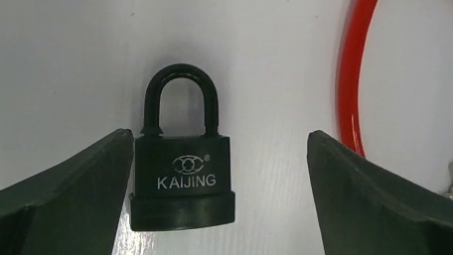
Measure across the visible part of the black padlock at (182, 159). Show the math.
Actual span ≈ 8.8 cm
Opposite edges: (182, 63), (182, 228)
Span in pixels = 228 − 63 = 165 px
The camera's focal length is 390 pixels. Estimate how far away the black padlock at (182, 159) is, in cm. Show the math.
Distance = focal length × actual span / span in pixels = 390 × 8.8 / 165 = 20.8 cm
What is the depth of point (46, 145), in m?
0.205
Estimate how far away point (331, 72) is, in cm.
25.9
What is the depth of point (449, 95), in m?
0.291
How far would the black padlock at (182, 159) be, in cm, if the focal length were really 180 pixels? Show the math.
Distance = focal length × actual span / span in pixels = 180 × 8.8 / 165 = 9.6 cm
